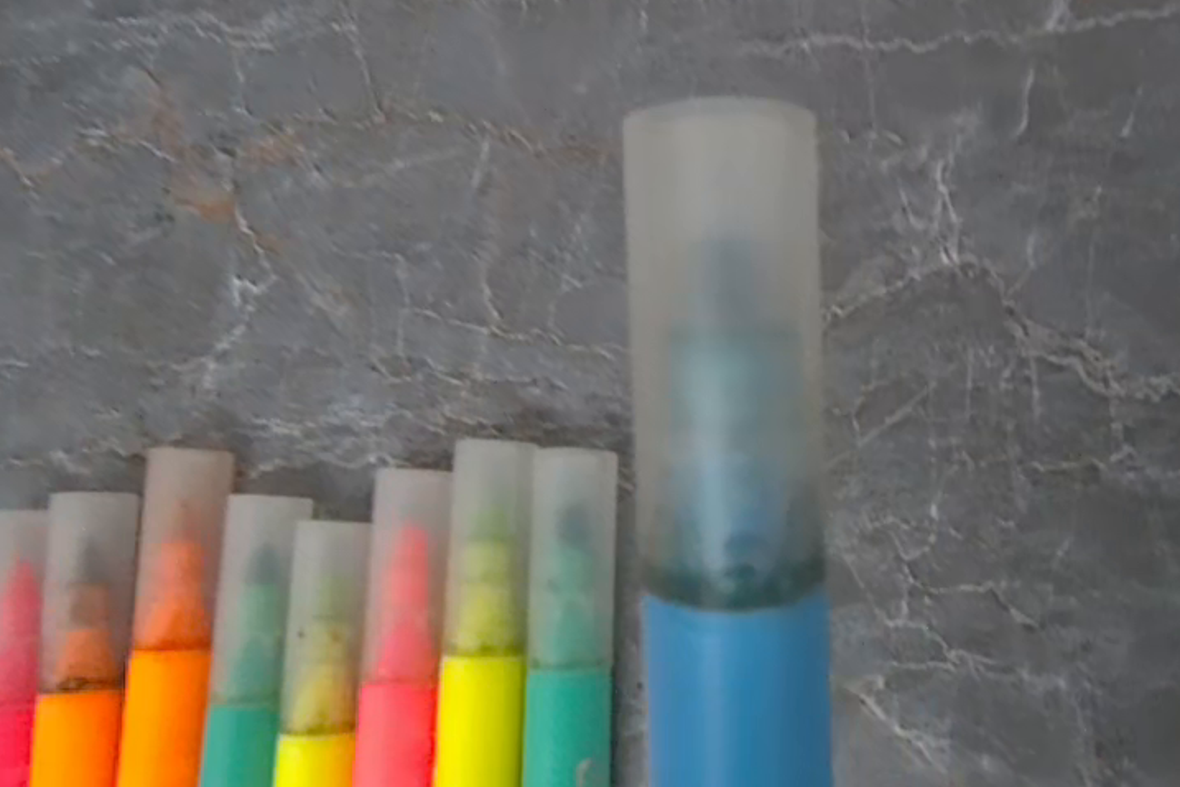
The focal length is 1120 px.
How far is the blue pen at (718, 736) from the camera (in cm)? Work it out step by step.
Actual span: about 1.3 cm
Opposite edges: (651, 739), (829, 733)
Span in pixels = sqrt((829 - 651)^2 + (739 - 733)^2) = 178 px
Depth = focal length * actual span / span in pixels = 1120 * 1.3 / 178 = 8.2 cm
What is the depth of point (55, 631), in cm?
21.3
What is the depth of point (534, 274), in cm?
21.6
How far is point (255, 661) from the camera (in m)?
0.204
